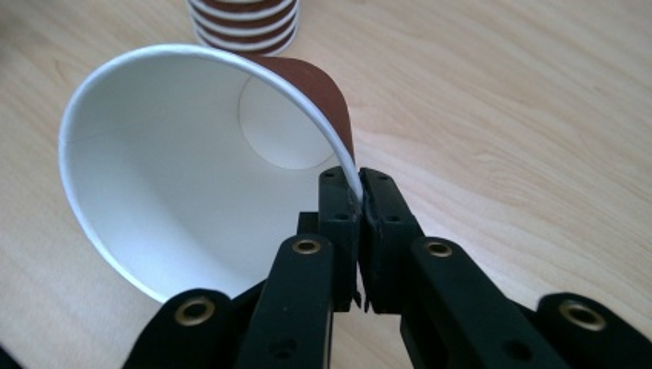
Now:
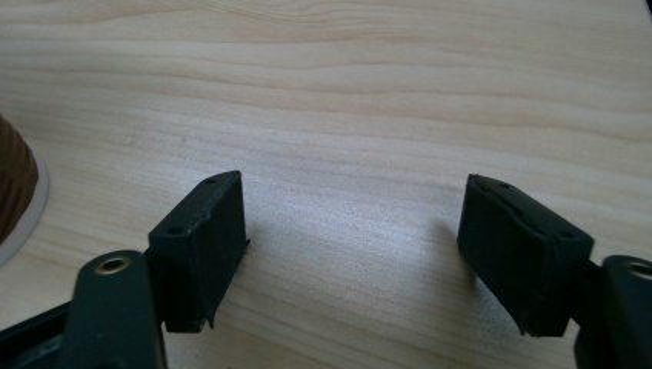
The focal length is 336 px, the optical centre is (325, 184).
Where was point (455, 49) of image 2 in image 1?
[573, 238]
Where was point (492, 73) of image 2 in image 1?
[588, 263]
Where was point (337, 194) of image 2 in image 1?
hidden
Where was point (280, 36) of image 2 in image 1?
[476, 187]
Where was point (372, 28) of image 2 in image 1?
[530, 202]
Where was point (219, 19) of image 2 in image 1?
[444, 160]
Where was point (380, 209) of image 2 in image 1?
hidden
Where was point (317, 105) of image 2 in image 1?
[487, 245]
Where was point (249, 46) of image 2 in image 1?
[458, 188]
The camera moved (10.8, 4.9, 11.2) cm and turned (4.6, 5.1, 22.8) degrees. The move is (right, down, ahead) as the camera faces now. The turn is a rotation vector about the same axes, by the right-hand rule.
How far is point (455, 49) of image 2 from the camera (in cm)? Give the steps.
In image 1: (573, 238)
Lens distortion: small
With the camera's turn undone = (573, 238) rotated by (-4.6, -5.1, -22.8) degrees = (538, 171)
Parallax in y = 171 - 49 = 122 px
Pixels from centre = 171 - 184 = -13 px
Depth = (focal length · move down - pixels from centre · move ahead) / parallax = (336 · 4.9 - (-13) · 11.2) / 122 = (1646.4 - (-145.6)) / 122 = 1792 / 122 = 14.7 cm
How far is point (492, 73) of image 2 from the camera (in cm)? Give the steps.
In image 1: (588, 263)
Lens distortion: small
With the camera's turn undone = (588, 263) rotated by (-4.6, -5.1, -22.8) degrees = (560, 188)
Parallax in y = 188 - 73 = 115 px
Pixels from centre = 188 - 184 = 4 px
Depth = (focal length · move down - pixels from centre · move ahead) / parallax = (336 · 4.9 - 4 · 11.2) / 115 = (1646.4 - 44.8) / 115 = 1601.6 / 115 = 13.9 cm
